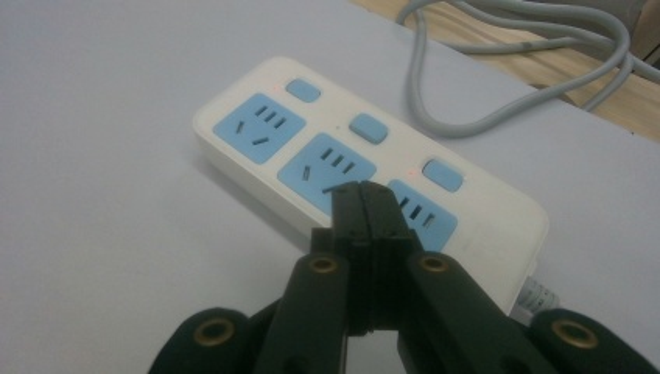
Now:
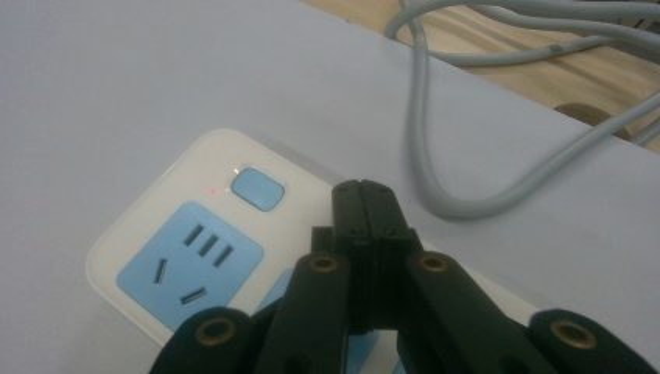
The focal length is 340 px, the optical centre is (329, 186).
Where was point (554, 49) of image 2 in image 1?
[526, 45]
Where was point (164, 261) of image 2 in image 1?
[241, 122]
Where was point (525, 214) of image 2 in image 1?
[488, 140]
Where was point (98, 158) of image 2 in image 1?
[183, 81]
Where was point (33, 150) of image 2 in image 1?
[137, 73]
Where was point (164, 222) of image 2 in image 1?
[241, 102]
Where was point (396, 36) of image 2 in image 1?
[404, 22]
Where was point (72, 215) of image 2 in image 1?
[165, 114]
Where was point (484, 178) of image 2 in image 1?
[461, 116]
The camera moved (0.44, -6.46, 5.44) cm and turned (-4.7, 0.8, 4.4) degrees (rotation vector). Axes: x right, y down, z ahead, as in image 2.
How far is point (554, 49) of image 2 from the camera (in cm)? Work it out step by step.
In image 1: (526, 45)
Lens distortion: small
Without the rotation = (526, 45) rotated by (4.7, -0.8, -4.4) degrees = (515, -3)
Disparity in y = -3 - 49 = -52 px
Pixels from centre = -3 - 186 = -189 px
Depth = (focal length * move down - pixels from centre * move ahead) / disparity = (340 * (-6.46) - (-189) * 5.44) / (-52) = (-2196.4 - (-1028.16)) / (-52) = -1168.24 / (-52) = 22.5 cm
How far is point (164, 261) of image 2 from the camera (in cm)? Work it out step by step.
In image 1: (241, 122)
Lens distortion: small
Without the rotation = (241, 122) rotated by (4.7, -0.8, -4.4) degrees = (228, 100)
Disparity in y = 100 - 261 = -161 px
Pixels from centre = 100 - 186 = -86 px
Depth = (focal length * move down - pixels from centre * move ahead) / disparity = (340 * (-6.46) - (-86) * 5.44) / (-161) = (-2196.4 - (-467.84)) / (-161) = -1728.56 / (-161) = 10.7 cm
